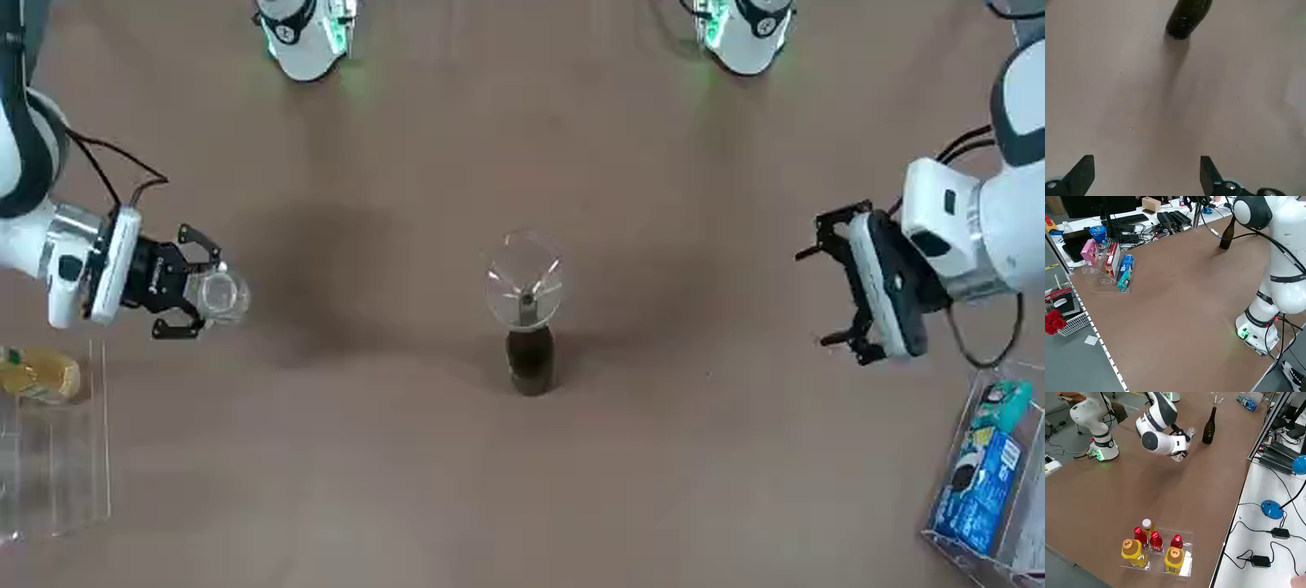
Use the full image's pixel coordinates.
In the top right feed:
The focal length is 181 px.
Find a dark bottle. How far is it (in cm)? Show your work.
Location: (1188, 14)
Edges: (1177, 2), (1204, 16)
Size in the image = sqrt((1204 - 1177)**2 + (16 - 2)**2) = 30 px
Real size ~ 8.3 cm
Depth = focal length * real size / size in the image = 181 * 8.3 / 30 = 50.1 cm
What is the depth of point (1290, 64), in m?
0.689
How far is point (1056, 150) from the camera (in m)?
0.469
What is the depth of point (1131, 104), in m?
0.531
